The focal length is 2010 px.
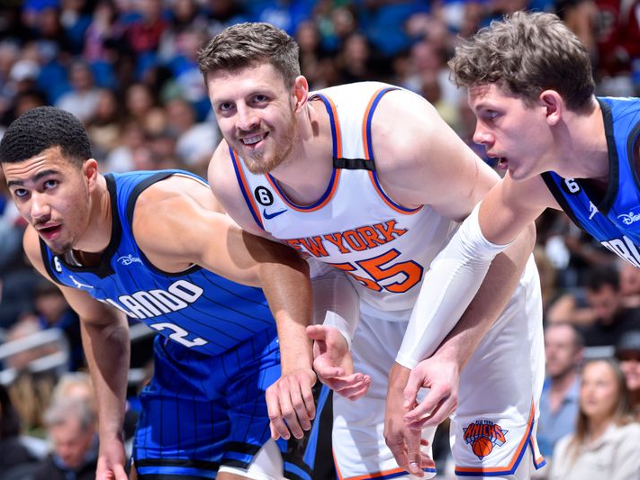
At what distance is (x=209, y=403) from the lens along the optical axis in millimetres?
8487

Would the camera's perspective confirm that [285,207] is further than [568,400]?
No

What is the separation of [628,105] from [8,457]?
7984 millimetres

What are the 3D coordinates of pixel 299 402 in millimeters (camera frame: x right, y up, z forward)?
(-68, -533, 6602)

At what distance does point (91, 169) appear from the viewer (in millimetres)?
7962

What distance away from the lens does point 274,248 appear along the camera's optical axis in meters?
7.50

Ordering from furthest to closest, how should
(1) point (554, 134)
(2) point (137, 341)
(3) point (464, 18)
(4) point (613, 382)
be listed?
(3) point (464, 18)
(2) point (137, 341)
(4) point (613, 382)
(1) point (554, 134)

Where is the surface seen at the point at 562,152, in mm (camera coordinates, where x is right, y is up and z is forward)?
(762, 275, 6309)

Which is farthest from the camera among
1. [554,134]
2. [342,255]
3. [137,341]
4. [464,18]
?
[464,18]

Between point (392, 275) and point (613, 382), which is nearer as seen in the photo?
point (392, 275)

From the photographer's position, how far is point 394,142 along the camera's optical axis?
6960mm

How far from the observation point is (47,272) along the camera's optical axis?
28.5ft

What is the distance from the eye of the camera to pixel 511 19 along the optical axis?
22.1 feet

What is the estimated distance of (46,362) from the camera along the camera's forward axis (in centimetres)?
1751

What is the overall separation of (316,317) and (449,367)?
31.5 inches

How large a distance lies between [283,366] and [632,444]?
4.66m

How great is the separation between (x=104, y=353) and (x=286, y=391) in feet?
7.90

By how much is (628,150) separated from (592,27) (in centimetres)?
1242

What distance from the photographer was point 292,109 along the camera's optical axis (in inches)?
278

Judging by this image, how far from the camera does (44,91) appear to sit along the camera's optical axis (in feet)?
89.5

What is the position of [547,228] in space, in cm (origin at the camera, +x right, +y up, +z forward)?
(184, 9, 1616)

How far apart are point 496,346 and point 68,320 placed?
10.5 m

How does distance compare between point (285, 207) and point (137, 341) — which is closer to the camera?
point (285, 207)
